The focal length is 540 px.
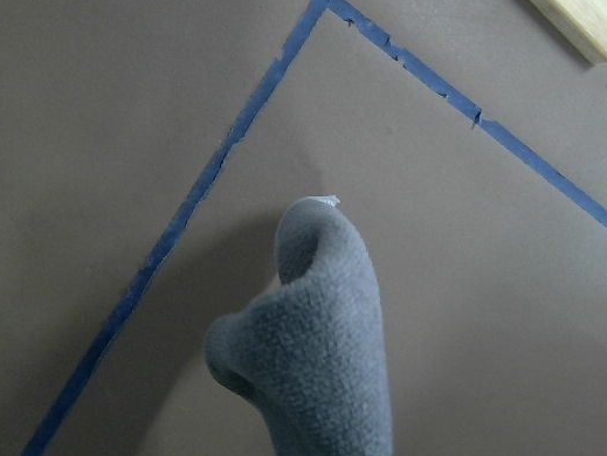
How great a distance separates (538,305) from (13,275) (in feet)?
1.113

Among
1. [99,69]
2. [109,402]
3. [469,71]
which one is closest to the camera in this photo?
[99,69]

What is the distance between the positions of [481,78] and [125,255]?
0.806 feet

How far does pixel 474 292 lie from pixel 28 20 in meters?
0.313

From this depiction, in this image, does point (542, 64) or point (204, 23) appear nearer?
point (204, 23)

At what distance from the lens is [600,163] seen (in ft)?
1.253

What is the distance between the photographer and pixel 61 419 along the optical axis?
0.315 meters

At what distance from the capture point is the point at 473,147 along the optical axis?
0.355 m

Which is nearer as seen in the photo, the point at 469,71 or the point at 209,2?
the point at 209,2

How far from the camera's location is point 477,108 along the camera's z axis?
35.1cm

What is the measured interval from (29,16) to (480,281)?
312mm

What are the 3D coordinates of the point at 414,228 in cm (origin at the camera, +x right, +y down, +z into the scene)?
(7.3, 0.0, 35.4)

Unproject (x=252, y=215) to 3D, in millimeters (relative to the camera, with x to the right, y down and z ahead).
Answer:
(-30, -7, 325)

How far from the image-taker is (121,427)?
325mm

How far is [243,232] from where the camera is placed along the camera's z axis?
32.5 cm

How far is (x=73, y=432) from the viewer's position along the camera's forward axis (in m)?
0.318

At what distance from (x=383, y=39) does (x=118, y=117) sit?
6.33 inches

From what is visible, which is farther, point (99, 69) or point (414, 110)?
point (414, 110)

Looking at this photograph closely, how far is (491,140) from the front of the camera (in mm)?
357

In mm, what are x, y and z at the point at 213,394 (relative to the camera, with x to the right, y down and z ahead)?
(-55, 102, 336)

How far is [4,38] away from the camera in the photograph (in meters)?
0.279

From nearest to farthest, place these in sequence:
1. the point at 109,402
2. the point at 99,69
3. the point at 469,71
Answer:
the point at 99,69
the point at 109,402
the point at 469,71

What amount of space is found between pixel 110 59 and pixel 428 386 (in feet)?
0.943
